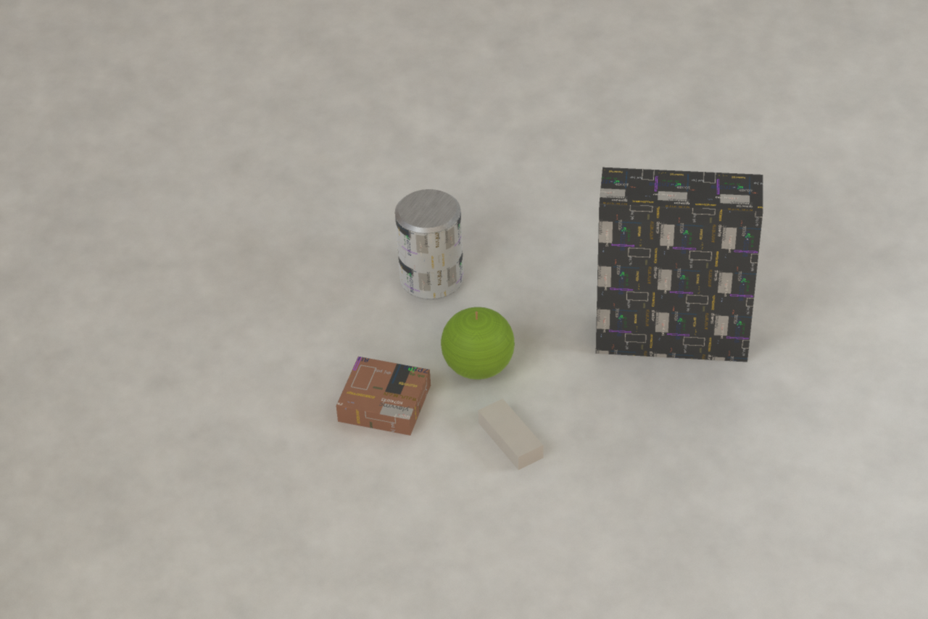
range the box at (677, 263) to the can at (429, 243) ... 0.29 meters
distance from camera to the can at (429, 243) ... 2.11 meters
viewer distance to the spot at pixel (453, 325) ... 2.05 meters
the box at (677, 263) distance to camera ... 2.00 meters
